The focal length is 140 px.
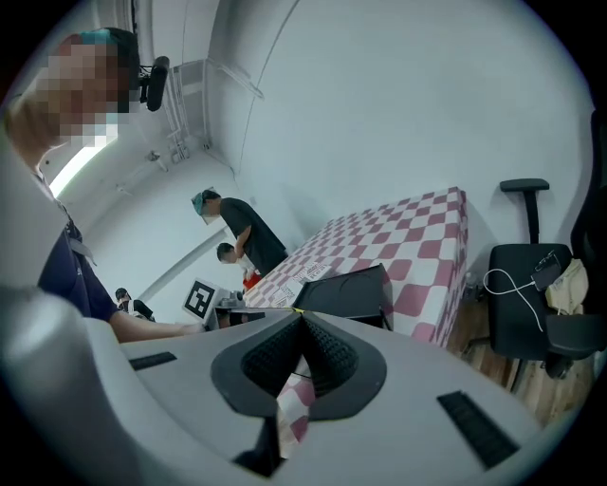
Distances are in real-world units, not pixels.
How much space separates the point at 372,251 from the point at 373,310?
0.326 m

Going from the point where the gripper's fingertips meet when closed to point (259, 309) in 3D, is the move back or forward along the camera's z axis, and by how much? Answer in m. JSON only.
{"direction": "forward", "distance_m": 0.110}

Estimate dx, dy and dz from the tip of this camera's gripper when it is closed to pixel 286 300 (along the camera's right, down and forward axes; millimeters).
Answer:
(-56, 168, 405)

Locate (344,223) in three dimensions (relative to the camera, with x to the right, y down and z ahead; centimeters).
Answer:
(29.6, -12.9, 101.0)

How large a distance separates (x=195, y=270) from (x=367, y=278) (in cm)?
272.6

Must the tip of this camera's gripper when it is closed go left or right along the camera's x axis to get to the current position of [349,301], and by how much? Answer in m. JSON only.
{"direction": "right", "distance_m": 0.106}

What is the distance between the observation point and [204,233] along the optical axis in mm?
2188

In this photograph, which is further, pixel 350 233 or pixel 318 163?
pixel 318 163

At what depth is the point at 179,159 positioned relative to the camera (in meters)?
1.917

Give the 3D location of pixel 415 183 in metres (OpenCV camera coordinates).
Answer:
(0.591, -0.305, 0.613)

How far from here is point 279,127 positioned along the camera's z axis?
3.333 ft

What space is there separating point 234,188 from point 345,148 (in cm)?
231.4

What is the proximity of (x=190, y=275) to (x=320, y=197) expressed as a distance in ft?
8.059

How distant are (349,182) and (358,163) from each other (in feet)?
0.518

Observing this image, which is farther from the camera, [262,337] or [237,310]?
[237,310]

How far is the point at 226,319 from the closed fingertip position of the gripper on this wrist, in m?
0.171

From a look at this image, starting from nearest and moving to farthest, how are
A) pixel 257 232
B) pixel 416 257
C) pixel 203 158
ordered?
pixel 416 257
pixel 257 232
pixel 203 158

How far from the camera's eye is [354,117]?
614 millimetres

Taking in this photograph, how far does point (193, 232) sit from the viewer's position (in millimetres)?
2104

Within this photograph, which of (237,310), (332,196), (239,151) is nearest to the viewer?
(237,310)

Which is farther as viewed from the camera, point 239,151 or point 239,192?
point 239,192

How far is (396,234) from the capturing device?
0.493 metres

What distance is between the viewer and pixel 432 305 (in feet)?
0.704

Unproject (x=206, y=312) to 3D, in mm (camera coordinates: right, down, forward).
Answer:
(-160, 117, 194)

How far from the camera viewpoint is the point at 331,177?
1.013 m

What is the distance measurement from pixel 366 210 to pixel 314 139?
62.9 cm

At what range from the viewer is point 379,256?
45.7 centimetres
